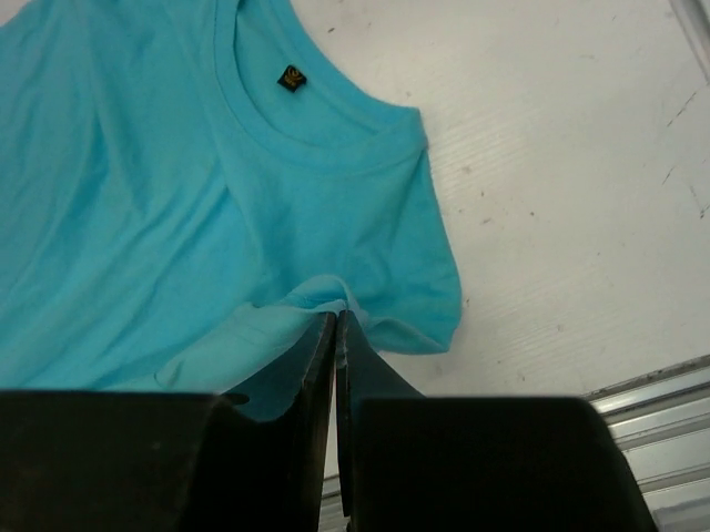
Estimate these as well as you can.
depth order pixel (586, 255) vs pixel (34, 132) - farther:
Pixel (34, 132)
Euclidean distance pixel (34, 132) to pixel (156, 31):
14.4 cm
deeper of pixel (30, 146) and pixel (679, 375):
Pixel (30, 146)
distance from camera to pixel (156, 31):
33.8 cm
